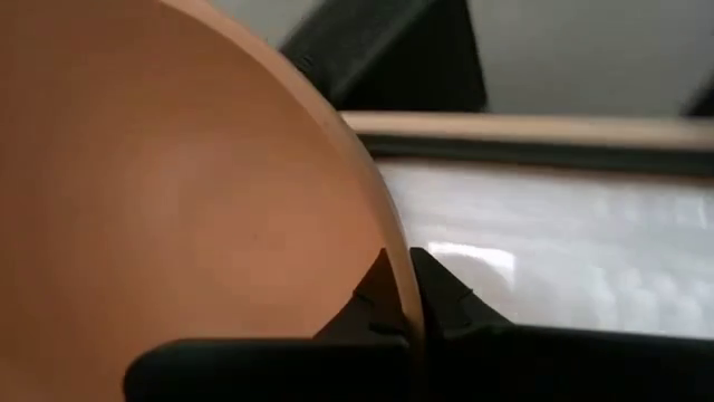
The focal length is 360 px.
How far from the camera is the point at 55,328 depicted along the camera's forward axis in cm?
13.1

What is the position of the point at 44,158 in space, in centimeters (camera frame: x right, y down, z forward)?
(-10.7, -1.5, 12.0)

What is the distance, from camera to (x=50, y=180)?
124mm

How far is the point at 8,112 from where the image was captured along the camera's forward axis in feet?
0.362

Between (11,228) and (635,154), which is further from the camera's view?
(635,154)

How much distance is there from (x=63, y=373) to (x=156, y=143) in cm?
8.8

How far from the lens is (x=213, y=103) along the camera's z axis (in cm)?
10.7

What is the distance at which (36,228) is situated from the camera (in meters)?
0.127

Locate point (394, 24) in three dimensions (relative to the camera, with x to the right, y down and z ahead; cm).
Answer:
(6.7, -37.2, 74.5)

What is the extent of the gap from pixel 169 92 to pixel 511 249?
0.911ft

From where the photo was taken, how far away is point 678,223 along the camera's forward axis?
26.6 centimetres

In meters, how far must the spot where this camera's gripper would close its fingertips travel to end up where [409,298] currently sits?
0.038

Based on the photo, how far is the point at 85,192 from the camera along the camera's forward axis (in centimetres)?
12.8

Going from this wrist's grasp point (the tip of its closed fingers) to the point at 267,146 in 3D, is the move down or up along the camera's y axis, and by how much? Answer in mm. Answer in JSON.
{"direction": "up", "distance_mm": 36}

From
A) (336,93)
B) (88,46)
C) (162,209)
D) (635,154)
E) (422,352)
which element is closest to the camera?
(422,352)

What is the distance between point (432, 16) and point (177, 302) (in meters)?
0.766

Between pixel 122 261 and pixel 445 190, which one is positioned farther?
pixel 445 190

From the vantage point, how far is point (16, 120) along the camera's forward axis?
0.112m

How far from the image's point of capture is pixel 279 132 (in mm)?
102

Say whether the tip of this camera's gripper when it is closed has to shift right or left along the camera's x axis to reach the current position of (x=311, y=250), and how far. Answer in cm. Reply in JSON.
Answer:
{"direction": "left", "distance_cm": 2.7}

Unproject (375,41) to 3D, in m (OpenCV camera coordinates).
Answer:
(0.028, -0.338, 0.753)

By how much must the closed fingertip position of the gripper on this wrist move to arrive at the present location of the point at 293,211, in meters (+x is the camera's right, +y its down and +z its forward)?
(-0.033, -0.016, 0.008)

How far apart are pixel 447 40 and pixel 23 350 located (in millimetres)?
865

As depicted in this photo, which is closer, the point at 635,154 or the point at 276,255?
the point at 276,255

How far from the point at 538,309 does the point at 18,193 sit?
12.43 inches

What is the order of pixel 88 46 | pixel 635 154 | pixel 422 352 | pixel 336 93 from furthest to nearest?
pixel 336 93, pixel 635 154, pixel 88 46, pixel 422 352

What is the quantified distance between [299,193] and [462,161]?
24.9 cm
